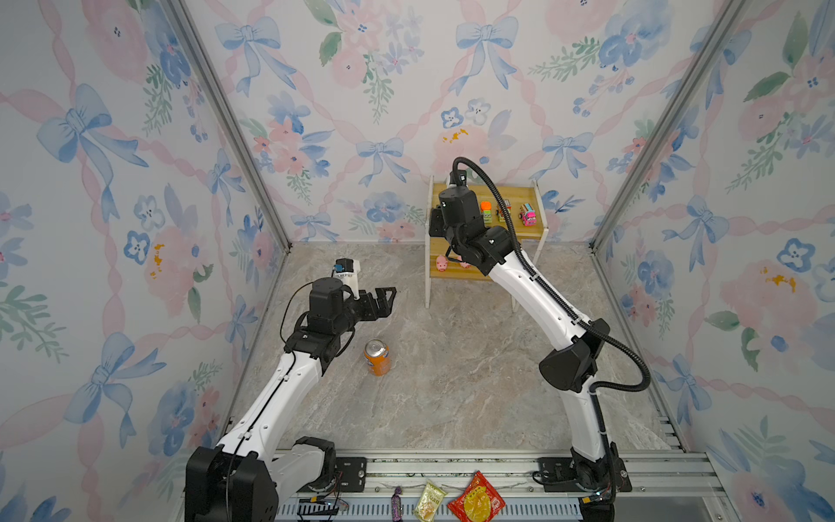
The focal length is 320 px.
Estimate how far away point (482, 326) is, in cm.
101.7
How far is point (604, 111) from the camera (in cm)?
89.2
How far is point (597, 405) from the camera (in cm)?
59.7
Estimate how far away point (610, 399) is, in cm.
87.0
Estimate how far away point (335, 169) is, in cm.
103.5
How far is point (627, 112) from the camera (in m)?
0.893
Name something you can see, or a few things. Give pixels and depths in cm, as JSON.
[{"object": "aluminium front rail", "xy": [688, 476], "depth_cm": 77.5}, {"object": "orange soda can", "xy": [376, 353], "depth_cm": 83.2}]
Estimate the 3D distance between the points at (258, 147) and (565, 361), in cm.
98.9
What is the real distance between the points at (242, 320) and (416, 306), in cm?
53.2
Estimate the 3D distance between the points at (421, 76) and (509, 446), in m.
0.957
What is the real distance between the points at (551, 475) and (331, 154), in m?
1.045
